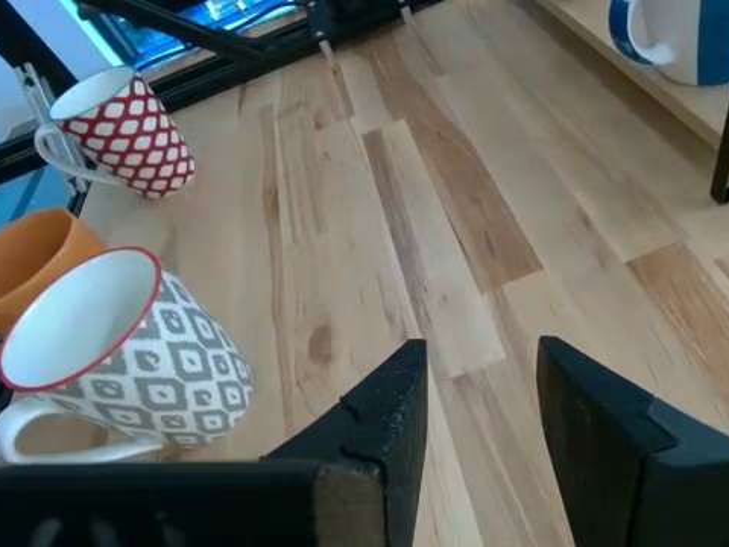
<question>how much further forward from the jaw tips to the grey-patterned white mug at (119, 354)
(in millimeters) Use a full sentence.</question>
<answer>Measured along the approach axis, the fingertips are short of the grey-patterned white mug at (119, 354) by 98 millimeters.</answer>
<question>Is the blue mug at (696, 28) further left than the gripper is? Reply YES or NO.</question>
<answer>NO.</answer>
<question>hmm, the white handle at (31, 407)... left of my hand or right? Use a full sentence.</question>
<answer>To center on the white handle at (31, 407), the arm must translate left.</answer>
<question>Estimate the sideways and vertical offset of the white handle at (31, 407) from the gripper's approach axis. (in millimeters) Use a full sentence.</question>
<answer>The in-plane displacement from the gripper axis to the white handle at (31, 407) amounts to 197 millimeters left and 80 millimeters down.</answer>
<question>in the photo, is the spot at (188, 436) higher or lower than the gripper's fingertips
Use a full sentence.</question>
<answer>The spot at (188, 436) is lower in the photo.</answer>
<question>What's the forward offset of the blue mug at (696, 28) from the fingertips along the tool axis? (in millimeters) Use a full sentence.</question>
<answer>The approach depth from the fingertips to the blue mug at (696, 28) is about 211 millimeters.</answer>
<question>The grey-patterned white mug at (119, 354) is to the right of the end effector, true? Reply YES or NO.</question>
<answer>NO.</answer>
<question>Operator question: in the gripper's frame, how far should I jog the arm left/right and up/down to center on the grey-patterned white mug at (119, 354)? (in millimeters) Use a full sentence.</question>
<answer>In gripper coordinates, pointing the fingers straight at the grey-patterned white mug at (119, 354) calls for a shift of 155 millimeters left and 56 millimeters down.</answer>
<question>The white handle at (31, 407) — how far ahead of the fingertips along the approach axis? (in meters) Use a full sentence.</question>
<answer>The forward offset of the white handle at (31, 407) from the gripper's fingertips along the tool axis is 0.09 meters.</answer>
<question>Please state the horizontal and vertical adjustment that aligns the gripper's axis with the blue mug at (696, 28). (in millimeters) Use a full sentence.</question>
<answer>To center the blue mug at (696, 28) on the tool axis, the gripper moves 134 millimeters right and 89 millimeters up.</answer>
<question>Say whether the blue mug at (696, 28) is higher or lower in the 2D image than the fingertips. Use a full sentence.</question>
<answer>The blue mug at (696, 28) is higher in the 2D image.</answer>
